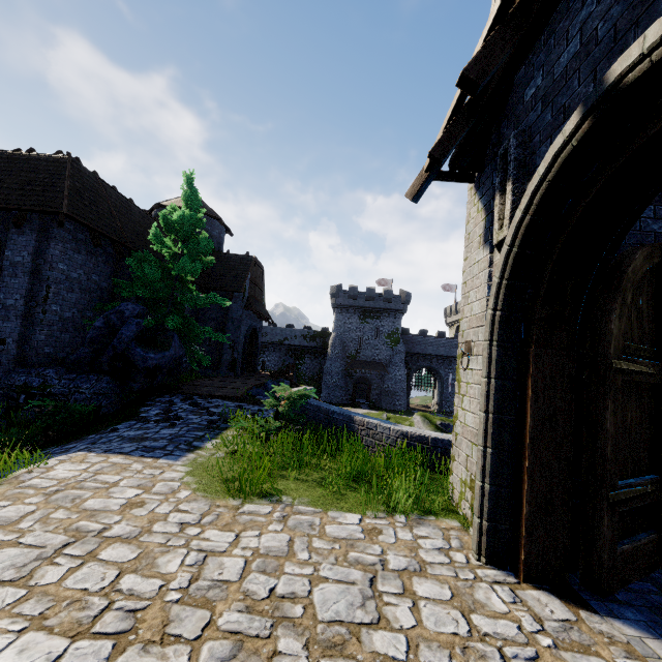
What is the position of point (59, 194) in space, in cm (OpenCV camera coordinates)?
(-959, -480, 1169)

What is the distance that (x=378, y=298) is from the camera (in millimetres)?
48438

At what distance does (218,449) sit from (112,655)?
430 centimetres

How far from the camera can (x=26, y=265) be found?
1126 cm

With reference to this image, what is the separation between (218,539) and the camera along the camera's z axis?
3389 millimetres

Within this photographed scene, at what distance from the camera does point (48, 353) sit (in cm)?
1159

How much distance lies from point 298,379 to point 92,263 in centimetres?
3970

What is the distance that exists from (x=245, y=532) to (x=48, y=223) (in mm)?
13403

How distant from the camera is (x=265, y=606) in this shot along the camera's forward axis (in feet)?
8.22

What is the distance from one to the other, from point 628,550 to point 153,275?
14433 millimetres

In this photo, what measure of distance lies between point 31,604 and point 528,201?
5012 mm

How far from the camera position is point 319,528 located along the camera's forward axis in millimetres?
3730

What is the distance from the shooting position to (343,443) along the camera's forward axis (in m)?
6.24

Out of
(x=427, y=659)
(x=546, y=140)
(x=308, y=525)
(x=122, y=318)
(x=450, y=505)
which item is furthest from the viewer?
(x=122, y=318)

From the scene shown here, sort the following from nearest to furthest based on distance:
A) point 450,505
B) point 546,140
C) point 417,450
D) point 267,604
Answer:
point 267,604 → point 546,140 → point 450,505 → point 417,450

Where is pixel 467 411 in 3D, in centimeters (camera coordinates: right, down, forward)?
(184, 109, 448)

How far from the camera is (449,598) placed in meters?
2.77

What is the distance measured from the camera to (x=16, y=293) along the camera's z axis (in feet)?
36.7

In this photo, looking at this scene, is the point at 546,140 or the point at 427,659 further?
the point at 546,140

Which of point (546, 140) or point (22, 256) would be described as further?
point (22, 256)

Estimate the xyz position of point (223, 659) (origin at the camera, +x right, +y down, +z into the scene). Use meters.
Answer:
(-0.66, 2.03, 2.05)

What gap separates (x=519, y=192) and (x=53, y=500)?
6.27 metres
